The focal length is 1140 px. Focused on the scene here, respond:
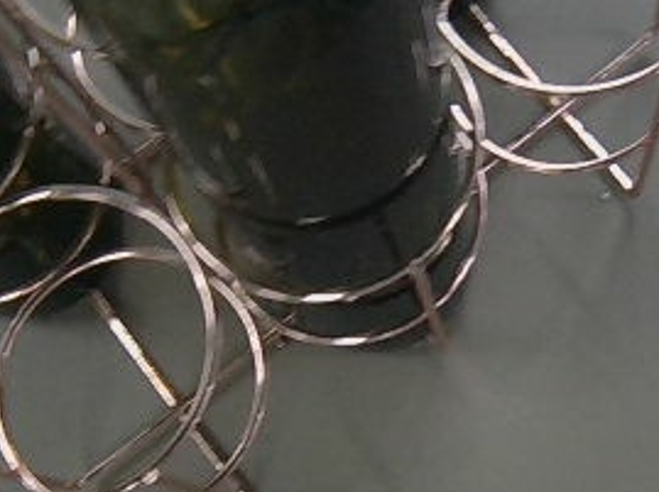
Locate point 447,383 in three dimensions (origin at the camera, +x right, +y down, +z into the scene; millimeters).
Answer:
(40, 47, 389)

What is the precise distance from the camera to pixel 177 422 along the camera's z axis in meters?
0.39

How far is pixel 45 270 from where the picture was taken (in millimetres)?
392

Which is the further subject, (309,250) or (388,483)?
(388,483)

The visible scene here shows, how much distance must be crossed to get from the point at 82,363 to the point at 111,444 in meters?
0.03

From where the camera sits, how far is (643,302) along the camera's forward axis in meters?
0.39

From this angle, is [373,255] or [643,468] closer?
[373,255]

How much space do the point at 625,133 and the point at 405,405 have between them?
127mm

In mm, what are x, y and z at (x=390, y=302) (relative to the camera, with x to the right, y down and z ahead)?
(20, 18, 368)

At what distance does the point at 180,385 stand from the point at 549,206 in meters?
0.14

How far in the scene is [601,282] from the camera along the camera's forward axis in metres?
0.40

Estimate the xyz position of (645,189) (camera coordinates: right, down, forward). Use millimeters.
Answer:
(113, -20, 404)

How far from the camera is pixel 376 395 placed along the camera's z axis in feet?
1.28

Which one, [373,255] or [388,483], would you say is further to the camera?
[388,483]

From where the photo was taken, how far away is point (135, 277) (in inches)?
16.08

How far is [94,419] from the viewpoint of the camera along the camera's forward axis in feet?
1.29

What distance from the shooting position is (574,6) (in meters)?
0.43

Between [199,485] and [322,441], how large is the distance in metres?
0.04

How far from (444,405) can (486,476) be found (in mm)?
28

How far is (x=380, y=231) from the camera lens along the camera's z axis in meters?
0.33

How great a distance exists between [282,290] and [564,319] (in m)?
0.10
